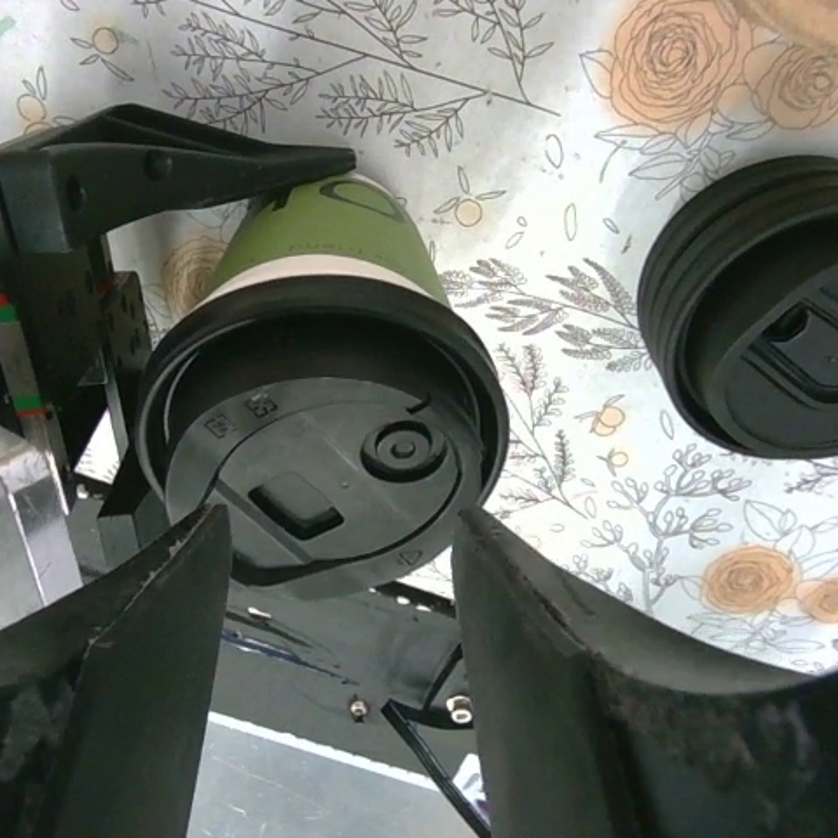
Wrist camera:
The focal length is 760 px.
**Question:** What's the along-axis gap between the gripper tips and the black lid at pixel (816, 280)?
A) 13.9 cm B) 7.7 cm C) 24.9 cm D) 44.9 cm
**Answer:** B

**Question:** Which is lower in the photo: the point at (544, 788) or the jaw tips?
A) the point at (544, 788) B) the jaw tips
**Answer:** A

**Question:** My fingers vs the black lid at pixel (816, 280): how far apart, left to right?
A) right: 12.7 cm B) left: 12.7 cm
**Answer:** A

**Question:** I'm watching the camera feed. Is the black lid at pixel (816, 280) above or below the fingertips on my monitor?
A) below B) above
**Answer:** B

